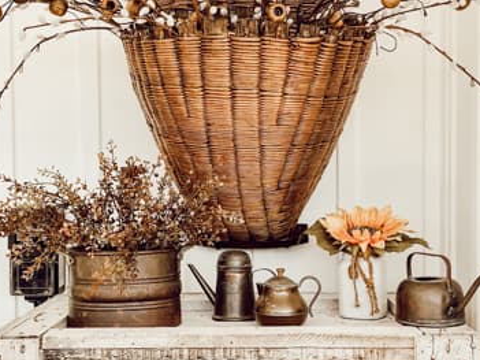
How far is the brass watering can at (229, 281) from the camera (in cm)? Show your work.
Endpoints: (224, 249), (224, 322)
True size ≈ 11.4 cm
Size in pixels = 322 - 249 = 73 px
Focal length ≈ 910 px
Depth = focal length · true size / size in pixels = 910 · 11.4 / 73 = 142.1 cm
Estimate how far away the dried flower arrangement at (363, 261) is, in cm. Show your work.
Endpoints: (315, 243), (427, 244)
True size ≈ 17.6 cm
Size in pixels = √((427 - 315)² + (244 - 243)²) = 112 px
Depth = focal length · true size / size in pixels = 910 · 17.6 / 112 = 143.0 cm
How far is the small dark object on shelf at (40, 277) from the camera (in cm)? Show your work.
Endpoints: (15, 237), (15, 297)
True size ≈ 10.4 cm
Size in pixels = 297 - 237 = 60 px
Depth = focal length · true size / size in pixels = 910 · 10.4 / 60 = 157.7 cm
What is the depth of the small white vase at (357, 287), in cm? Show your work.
Endpoints: (362, 258), (362, 320)
True size ≈ 9.9 cm
Size in pixels = 320 - 258 = 62 px
Depth = focal length · true size / size in pixels = 910 · 9.9 / 62 = 145.3 cm
